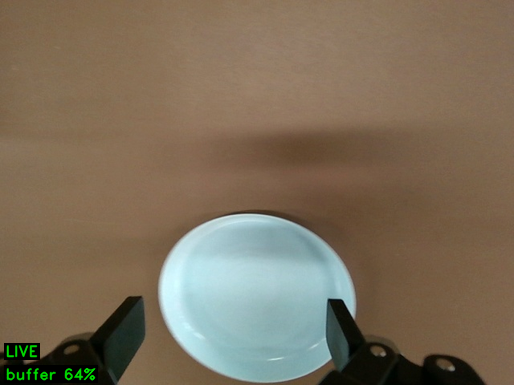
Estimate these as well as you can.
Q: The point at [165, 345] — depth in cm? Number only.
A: 34.3
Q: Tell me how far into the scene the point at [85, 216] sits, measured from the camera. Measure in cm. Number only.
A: 31.1
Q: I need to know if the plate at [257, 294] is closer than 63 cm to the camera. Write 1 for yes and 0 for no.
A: 1
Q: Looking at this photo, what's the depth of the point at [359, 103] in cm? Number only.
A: 24.8
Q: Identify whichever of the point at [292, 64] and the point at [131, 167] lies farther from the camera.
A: point at [131, 167]
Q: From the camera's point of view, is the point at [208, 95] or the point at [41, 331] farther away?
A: point at [41, 331]
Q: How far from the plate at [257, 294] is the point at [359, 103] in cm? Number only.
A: 19.7
